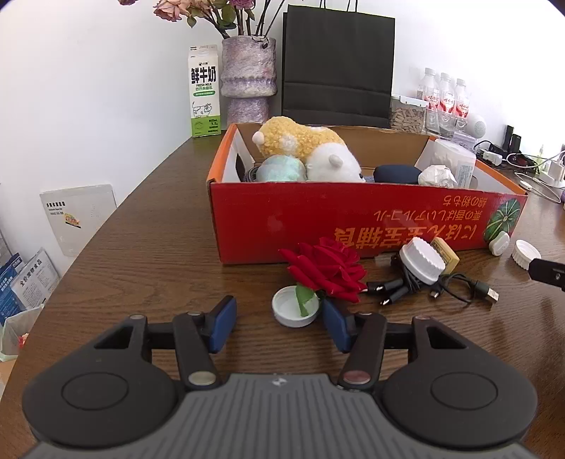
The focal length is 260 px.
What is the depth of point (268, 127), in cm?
26.9
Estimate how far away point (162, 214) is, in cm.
27.5
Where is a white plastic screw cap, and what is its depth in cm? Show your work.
Position in the image: (296, 306)
Edge pixels: (272, 299), (317, 316)
Size in the image = √((317 - 272)² + (316 - 299)²) = 48 px
Real size ≈ 3.0 cm
Depth = focal length × real size / size in the image = 260 × 3.0 / 48 = 16.2 cm
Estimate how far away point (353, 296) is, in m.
0.146
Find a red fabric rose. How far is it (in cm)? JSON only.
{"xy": [326, 269], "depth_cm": 14.7}
